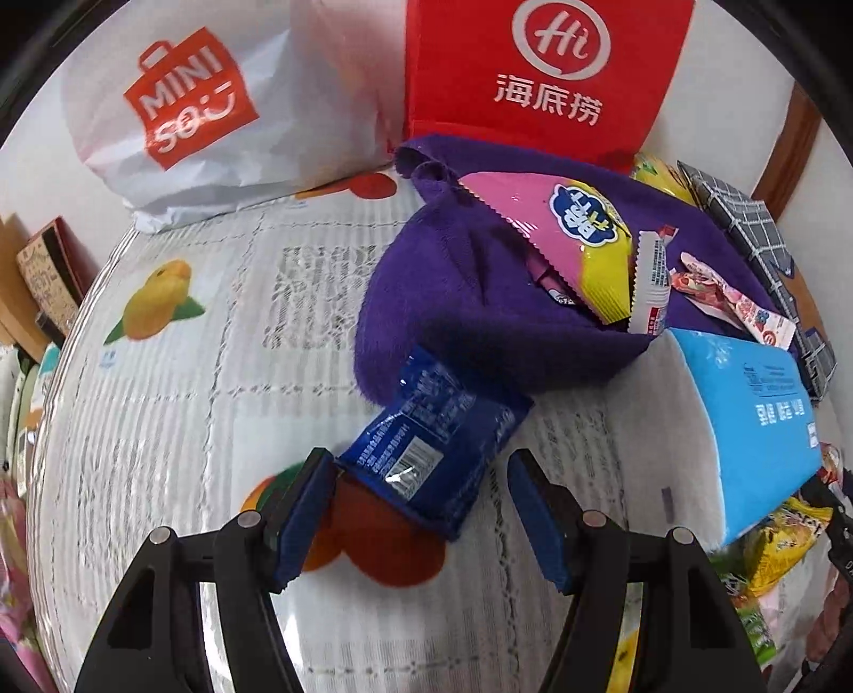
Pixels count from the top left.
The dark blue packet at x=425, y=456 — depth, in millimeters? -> Approximately 110mm.
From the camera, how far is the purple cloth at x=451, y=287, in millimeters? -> Approximately 126mm.
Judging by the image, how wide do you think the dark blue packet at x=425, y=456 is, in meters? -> Approximately 0.042m.
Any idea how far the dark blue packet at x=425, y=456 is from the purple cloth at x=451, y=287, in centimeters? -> Approximately 6.5cm.
